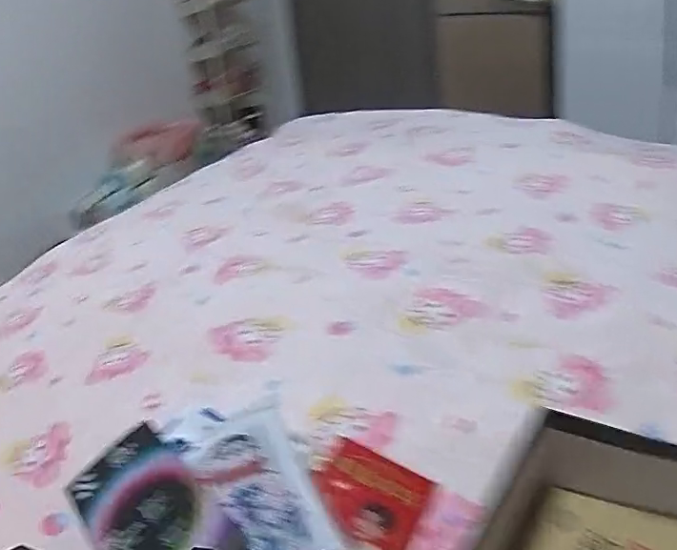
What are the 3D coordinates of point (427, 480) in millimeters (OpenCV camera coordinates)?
(68, 163, 443)

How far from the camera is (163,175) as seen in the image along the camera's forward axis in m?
2.333

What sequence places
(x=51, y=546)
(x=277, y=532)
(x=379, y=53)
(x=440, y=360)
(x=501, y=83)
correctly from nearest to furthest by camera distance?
1. (x=277, y=532)
2. (x=51, y=546)
3. (x=440, y=360)
4. (x=501, y=83)
5. (x=379, y=53)

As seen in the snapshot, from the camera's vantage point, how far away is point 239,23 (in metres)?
2.637

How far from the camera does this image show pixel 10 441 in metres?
0.586

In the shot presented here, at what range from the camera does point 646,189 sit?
0.856 meters

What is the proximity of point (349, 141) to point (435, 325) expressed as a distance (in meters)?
0.738

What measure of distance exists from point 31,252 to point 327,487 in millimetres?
2194

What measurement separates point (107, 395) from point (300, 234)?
410 mm

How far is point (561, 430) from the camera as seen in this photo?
14.43 inches

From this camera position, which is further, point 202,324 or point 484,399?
point 202,324

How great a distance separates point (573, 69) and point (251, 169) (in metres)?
1.225

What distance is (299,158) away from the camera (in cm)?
126.2

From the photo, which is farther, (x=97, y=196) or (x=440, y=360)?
(x=97, y=196)

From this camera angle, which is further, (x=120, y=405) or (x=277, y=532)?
(x=120, y=405)

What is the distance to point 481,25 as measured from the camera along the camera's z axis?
6.678 ft

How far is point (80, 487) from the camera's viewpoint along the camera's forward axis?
45.2 centimetres

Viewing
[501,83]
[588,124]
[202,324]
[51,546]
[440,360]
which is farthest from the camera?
[501,83]

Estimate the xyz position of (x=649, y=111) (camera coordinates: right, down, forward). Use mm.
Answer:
(1007, -599, 1746)

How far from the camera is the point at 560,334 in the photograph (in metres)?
0.590

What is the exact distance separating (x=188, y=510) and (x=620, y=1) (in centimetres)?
193.4

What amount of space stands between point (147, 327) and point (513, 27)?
1.775 m

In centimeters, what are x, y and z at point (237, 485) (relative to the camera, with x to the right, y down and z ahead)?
(-8.0, 15.3, 41.9)
